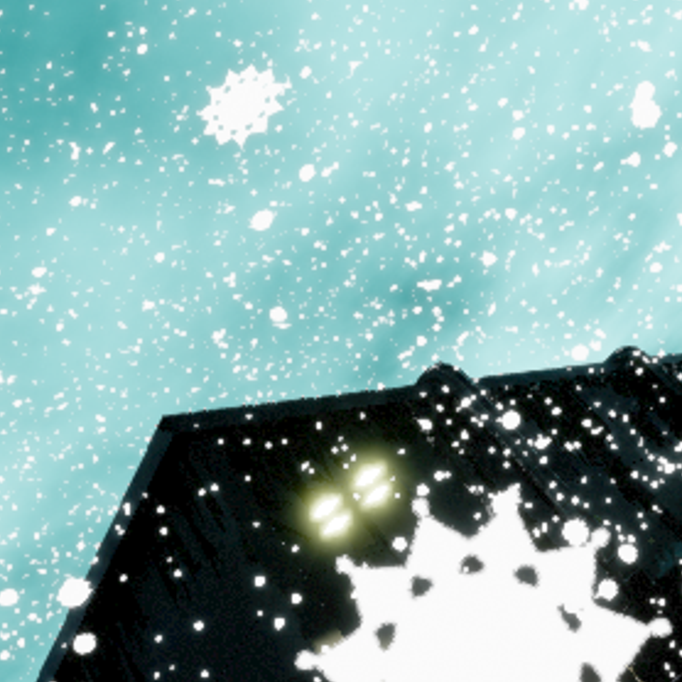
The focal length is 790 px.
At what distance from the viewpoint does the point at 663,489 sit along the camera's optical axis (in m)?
35.5

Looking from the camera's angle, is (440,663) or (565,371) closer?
(440,663)

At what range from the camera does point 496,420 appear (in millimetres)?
27884

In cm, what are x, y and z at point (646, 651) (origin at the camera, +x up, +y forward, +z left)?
(-1068, 2594, -1057)

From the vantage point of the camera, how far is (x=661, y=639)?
26.8 metres

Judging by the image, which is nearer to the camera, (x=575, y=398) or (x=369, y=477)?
(x=369, y=477)

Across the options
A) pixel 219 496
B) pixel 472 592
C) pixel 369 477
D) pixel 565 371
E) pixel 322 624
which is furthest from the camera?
pixel 565 371

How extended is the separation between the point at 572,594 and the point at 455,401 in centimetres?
3224

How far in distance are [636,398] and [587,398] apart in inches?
188

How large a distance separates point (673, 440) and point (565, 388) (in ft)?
23.5

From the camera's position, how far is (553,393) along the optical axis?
37.0 metres

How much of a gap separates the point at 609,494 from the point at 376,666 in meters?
35.2

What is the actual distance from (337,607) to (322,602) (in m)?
0.45

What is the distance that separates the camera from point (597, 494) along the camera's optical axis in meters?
32.5

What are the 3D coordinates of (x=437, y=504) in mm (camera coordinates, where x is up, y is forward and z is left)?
(-5747, 27289, -3533)

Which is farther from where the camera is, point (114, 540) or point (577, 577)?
point (114, 540)

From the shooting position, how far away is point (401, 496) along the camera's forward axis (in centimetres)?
2694

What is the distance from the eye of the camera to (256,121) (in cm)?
120

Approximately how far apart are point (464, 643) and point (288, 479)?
81.6 feet

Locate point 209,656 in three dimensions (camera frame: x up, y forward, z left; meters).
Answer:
(-9.42, 24.07, 3.74)

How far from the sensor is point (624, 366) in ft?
139

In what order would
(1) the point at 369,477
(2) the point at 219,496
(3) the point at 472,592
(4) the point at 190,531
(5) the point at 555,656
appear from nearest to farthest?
(5) the point at 555,656 → (3) the point at 472,592 → (1) the point at 369,477 → (2) the point at 219,496 → (4) the point at 190,531

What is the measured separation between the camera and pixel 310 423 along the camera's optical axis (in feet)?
88.0
